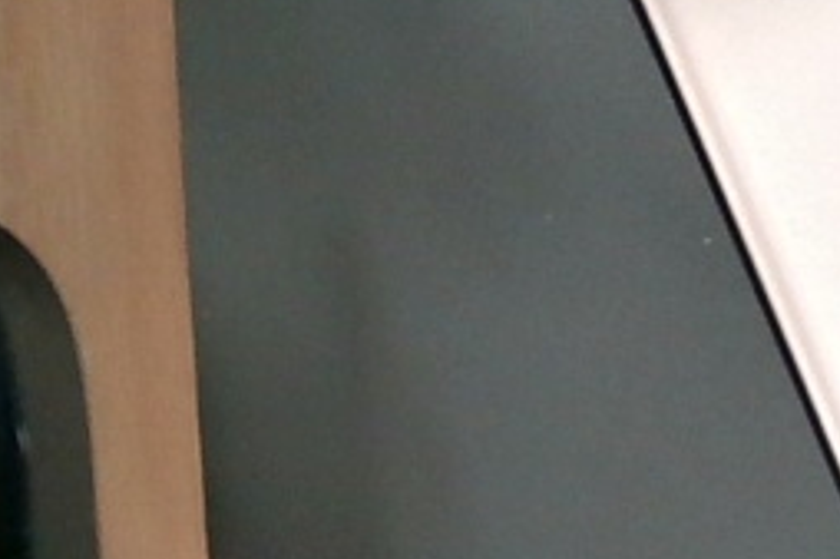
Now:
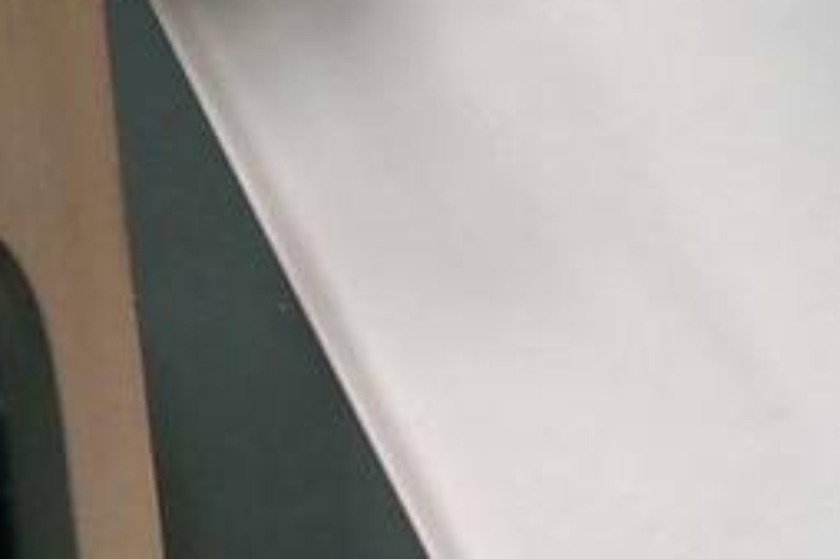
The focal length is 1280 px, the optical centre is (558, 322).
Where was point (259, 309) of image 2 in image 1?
[684, 242]
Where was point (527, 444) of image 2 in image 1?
out of view
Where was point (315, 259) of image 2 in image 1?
[752, 194]
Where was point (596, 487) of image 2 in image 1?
out of view
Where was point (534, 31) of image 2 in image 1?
out of view
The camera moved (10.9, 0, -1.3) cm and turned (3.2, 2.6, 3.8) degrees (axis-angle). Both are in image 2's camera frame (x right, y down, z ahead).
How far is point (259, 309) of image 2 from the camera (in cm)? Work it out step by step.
Match in image 1: (684, 242)
Lens distortion: small
Without the rotation = (684, 242) rotated by (-3.2, -2.6, -3.8) degrees = (622, 307)
Parallax in x = 622 - 259 = 363 px
Pixels from centre = 622 - 558 = 64 px
Depth = (focal length × move right - pixels from centre × move ahead) / parallax = (1280 × 10.9 - 64 × (-1.3)) / 363 = (13952 - (-83.2)) / 363 = 14035.2 / 363 = 38.7 cm
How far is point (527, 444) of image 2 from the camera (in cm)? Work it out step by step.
Match in image 1: out of view, so can't triangulate
Depth ≈ 37.7 cm
